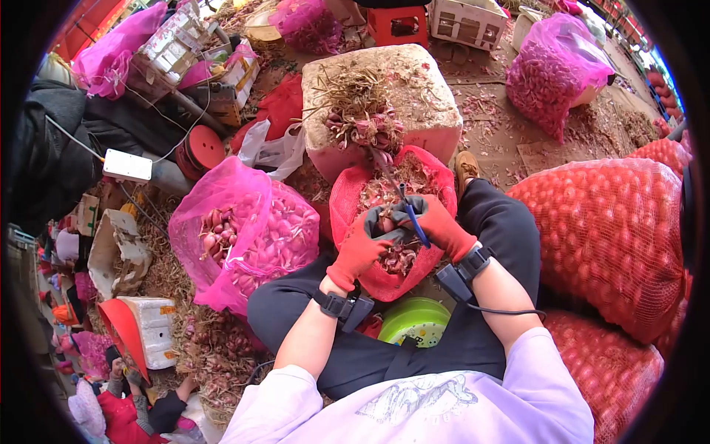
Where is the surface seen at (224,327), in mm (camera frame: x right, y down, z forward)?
(-509, 438, 726)

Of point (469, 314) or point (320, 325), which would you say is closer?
point (320, 325)

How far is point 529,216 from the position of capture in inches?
13.00

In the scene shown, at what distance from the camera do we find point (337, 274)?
347 mm

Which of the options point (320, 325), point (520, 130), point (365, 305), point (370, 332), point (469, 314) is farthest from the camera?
point (520, 130)

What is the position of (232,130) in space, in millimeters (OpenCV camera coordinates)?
(-667, -484, 1067)

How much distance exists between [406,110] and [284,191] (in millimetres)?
399

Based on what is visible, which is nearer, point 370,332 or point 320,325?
point 320,325

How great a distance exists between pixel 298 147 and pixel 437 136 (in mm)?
534

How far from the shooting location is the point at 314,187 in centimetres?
90.1

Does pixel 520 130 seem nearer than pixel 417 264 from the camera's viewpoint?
No

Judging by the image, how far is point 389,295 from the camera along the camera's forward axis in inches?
20.36

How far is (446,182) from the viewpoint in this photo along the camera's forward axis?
0.525 meters

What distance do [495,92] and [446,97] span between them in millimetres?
696

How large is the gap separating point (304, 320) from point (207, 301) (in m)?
0.278

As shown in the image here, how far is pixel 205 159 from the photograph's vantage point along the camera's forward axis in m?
0.883

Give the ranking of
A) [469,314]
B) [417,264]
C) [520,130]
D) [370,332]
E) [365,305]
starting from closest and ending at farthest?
1. [365,305]
2. [469,314]
3. [417,264]
4. [370,332]
5. [520,130]

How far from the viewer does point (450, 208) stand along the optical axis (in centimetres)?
46.8

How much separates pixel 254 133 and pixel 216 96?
0.400 metres

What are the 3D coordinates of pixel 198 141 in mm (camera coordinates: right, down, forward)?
(-744, -368, 867)

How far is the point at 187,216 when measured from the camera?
0.479m

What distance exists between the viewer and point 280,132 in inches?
36.29

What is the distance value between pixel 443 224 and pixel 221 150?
1.149m
